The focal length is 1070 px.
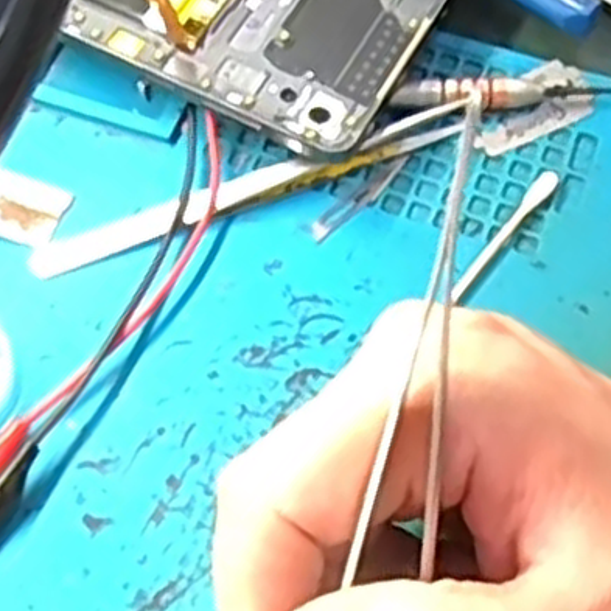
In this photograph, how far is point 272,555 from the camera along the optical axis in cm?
18.0

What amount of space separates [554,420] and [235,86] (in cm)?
16.8

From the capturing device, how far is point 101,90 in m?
0.328

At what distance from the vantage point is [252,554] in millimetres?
181

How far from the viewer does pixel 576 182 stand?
318mm

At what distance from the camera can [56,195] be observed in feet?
1.024

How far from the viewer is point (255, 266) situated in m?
0.303

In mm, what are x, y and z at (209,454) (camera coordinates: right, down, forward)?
(-25, 39, 277)

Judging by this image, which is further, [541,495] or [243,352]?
[243,352]

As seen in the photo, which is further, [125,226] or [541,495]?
[125,226]

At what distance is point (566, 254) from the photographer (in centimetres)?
30.7

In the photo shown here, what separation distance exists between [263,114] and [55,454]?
0.370 feet

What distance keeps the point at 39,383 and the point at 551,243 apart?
0.149 metres

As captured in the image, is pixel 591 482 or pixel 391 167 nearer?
pixel 591 482

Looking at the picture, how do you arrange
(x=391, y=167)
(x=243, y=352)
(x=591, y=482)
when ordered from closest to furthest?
(x=591, y=482) < (x=243, y=352) < (x=391, y=167)

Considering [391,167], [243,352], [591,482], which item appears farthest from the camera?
[391,167]

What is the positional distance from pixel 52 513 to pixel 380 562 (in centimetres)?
11.3

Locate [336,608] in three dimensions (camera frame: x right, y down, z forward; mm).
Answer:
(5, 50, 175)

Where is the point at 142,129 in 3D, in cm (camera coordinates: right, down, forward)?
(-4.9, -5.2, 32.2)

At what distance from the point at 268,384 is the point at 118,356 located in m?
0.041

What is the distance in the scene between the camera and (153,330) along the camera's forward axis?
0.293 meters

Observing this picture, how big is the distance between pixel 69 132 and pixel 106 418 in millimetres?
94

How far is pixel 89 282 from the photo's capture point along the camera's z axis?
0.976 feet
